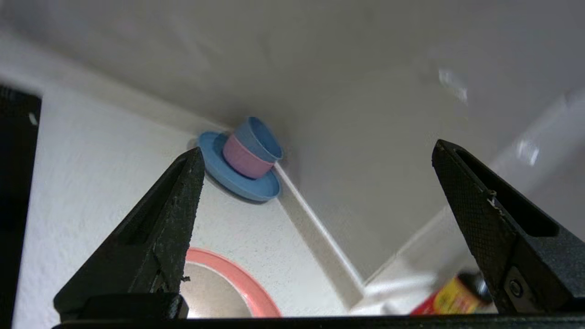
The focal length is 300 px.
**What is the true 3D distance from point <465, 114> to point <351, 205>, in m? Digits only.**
0.243

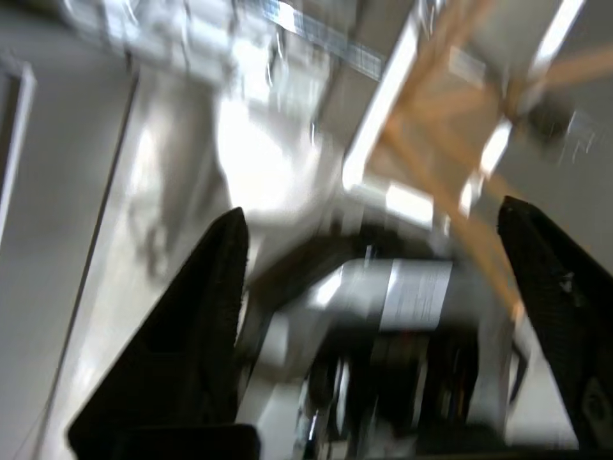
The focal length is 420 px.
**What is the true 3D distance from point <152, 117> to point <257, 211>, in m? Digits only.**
0.255

